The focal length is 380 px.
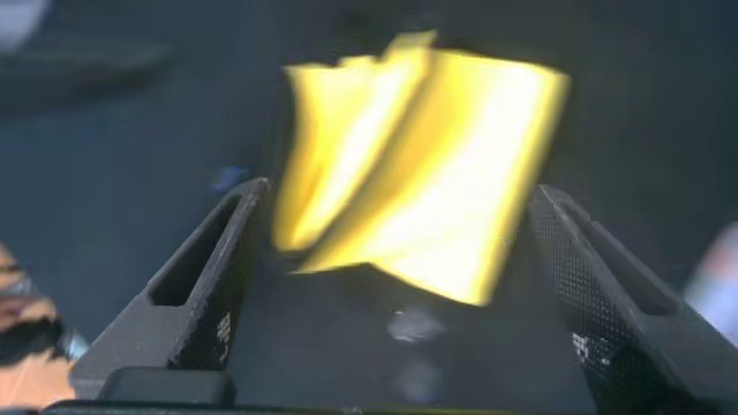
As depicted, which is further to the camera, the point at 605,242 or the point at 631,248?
the point at 631,248

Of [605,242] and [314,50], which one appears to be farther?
[314,50]

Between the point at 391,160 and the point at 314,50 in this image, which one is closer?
the point at 391,160

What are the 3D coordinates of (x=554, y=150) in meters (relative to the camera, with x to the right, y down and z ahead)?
(0.121, -0.040, 0.241)

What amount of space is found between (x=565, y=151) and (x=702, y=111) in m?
0.076

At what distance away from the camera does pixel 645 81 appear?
228 millimetres

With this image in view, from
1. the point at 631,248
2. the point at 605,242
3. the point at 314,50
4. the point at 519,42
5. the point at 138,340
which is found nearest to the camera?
the point at 138,340

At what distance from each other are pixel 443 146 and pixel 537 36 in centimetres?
9.8

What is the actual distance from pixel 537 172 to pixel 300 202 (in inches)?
6.67

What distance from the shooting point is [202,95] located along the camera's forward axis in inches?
13.64

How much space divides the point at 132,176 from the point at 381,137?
0.262 m

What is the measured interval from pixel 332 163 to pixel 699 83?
0.232 metres

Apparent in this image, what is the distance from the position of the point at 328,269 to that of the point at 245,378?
0.117m

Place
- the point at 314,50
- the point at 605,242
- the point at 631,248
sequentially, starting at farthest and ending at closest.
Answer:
the point at 314,50
the point at 631,248
the point at 605,242

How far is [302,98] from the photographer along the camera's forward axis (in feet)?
1.007

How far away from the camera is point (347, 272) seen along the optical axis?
0.281 metres

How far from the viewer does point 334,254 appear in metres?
0.275

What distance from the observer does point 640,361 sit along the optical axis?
74mm

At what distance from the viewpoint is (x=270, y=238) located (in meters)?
0.306

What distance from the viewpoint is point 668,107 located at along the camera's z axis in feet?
0.730

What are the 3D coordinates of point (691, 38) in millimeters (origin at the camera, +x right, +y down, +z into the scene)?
(196, -105, 224)

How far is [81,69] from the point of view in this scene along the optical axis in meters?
0.402

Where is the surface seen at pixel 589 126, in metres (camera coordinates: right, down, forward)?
(0.141, -0.054, 0.235)
